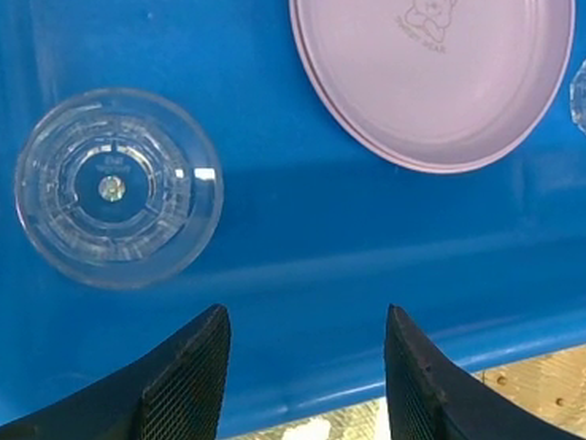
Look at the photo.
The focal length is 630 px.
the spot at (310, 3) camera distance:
35.6 cm
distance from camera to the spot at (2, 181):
24.5 cm
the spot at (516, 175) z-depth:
44.1 cm
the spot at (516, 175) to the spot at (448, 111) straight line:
8.4 cm
